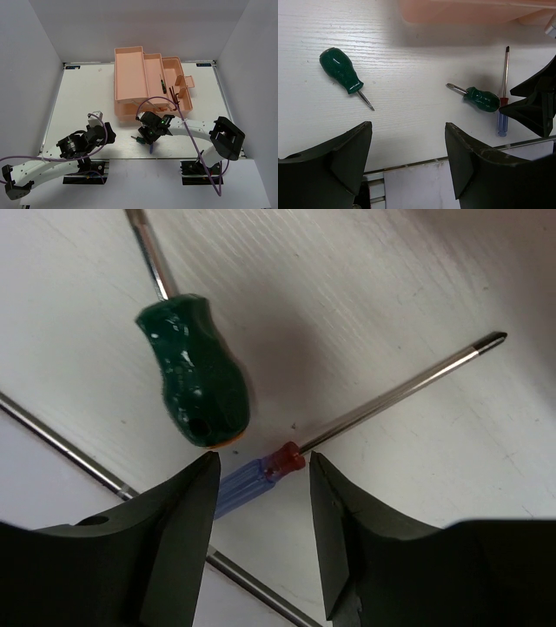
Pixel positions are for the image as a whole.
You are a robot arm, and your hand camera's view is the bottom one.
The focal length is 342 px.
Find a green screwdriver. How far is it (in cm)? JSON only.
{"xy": [195, 375], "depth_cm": 12.9}
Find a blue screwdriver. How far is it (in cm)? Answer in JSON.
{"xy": [247, 480], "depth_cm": 17.2}
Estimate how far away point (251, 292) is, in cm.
13.7
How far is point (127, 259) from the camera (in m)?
0.136
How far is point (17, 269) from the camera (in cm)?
14.3
